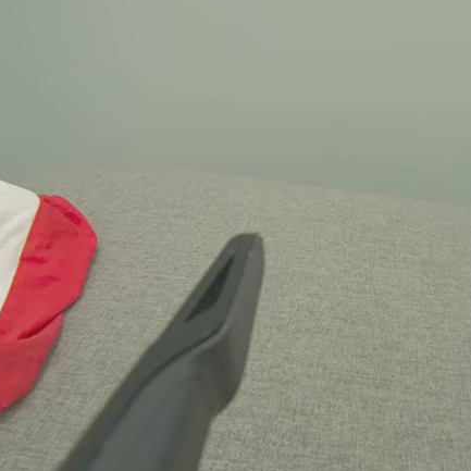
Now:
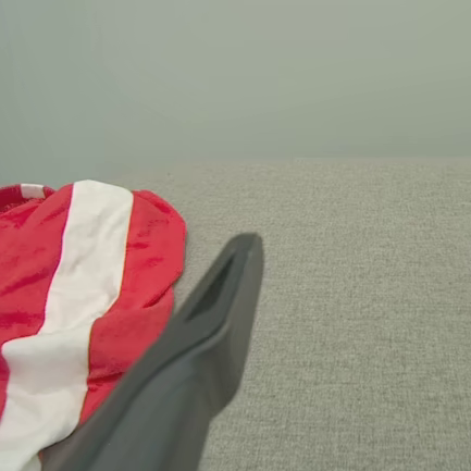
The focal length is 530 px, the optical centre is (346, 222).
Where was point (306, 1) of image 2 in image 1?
[280, 14]
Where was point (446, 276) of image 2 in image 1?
[372, 340]
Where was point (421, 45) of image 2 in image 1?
[393, 76]
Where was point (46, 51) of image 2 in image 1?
out of view
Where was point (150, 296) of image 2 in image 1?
[32, 324]
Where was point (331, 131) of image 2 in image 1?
[290, 149]
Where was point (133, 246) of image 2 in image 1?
[27, 259]
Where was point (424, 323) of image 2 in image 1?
[338, 394]
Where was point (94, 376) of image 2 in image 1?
out of view
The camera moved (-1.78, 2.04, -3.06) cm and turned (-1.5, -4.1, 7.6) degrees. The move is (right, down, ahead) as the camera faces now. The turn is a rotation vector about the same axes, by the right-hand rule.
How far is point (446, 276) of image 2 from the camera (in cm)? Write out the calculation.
In image 1: (372, 340)
Lens distortion: small
Corrected for the turn = (372, 340) rotated by (1.5, 4.1, -7.6) degrees = (424, 319)
Parallax in y = 319 − 276 = 43 px
Pixels from centre = 319 − 222 = 97 px
Depth = (focal length × move down − pixels from centre × move ahead) / parallax = (530 × 2.04 − 97 × (-3.06)) / 43 = (1081.2 − (-296.82)) / 43 = 1378.02 / 43 = 32.0 cm
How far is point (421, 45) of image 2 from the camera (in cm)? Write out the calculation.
In image 1: (393, 76)
Lens distortion: small
Corrected for the turn = (393, 76) rotated by (1.5, 4.1, -7.6) degrees = (411, 52)
Parallax in x = 411 − 421 = -10 px
Pixels from centre = 411 − 346 = 65 px
Depth = (focal length × move right − pixels from centre × move ahead) / parallax = (530 × (-1.78) − 65 × (-3.06)) / (-10) = (-943.4 − (-198.9)) / (-10) = -744.5 / (-10) = 74.5 cm
